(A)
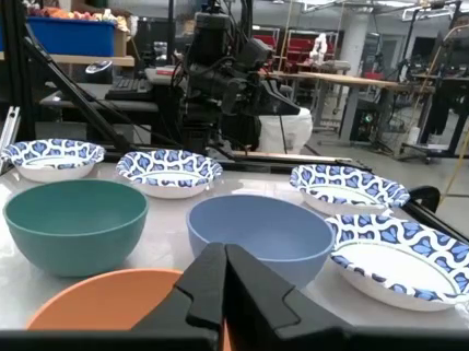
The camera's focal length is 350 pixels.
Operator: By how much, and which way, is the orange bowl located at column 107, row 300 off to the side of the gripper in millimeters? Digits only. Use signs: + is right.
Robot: -71
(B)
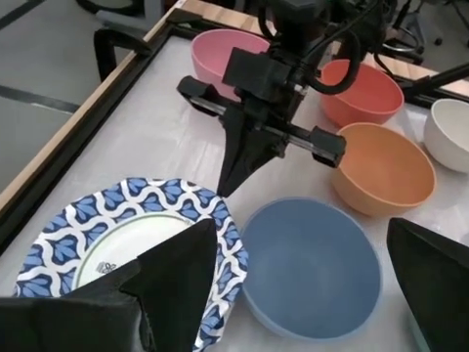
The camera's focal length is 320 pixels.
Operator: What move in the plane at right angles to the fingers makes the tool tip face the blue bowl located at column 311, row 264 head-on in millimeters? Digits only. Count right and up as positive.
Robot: 35, -175
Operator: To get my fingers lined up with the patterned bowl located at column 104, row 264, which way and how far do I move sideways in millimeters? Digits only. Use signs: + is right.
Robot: -177
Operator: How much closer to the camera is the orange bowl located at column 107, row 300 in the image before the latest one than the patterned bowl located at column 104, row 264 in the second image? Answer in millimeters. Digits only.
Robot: 53
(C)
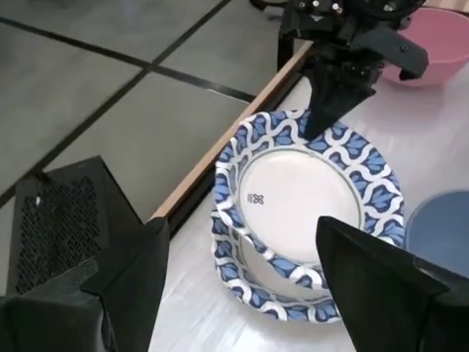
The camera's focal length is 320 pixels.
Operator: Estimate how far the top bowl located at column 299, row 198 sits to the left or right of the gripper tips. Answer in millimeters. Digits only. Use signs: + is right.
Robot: 87
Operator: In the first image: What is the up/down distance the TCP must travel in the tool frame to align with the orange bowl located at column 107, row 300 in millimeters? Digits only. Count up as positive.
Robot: -106
